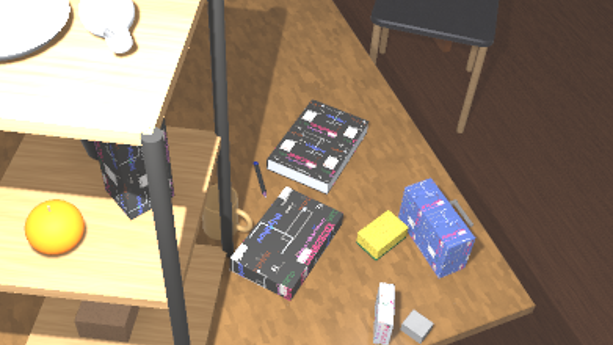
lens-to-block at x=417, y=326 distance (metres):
1.30
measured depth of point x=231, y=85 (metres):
1.72
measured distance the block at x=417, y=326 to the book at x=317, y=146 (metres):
0.45
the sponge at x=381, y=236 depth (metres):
1.41
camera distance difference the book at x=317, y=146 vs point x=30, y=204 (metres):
0.50
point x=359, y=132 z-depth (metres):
1.60
